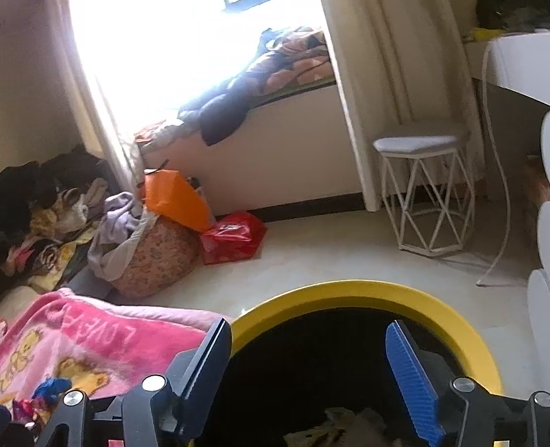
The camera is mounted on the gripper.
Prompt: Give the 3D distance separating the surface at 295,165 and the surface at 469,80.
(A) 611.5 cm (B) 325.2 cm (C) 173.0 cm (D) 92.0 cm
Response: D

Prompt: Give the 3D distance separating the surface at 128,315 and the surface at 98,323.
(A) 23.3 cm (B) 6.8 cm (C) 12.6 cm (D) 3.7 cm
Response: B

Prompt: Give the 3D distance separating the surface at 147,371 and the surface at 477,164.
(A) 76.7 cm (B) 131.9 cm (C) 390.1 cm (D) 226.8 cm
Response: B

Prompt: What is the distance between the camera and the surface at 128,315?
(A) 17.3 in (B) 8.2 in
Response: A

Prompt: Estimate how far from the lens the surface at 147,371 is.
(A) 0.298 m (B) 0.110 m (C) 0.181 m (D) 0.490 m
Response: A

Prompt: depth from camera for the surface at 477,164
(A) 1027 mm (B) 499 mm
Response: A

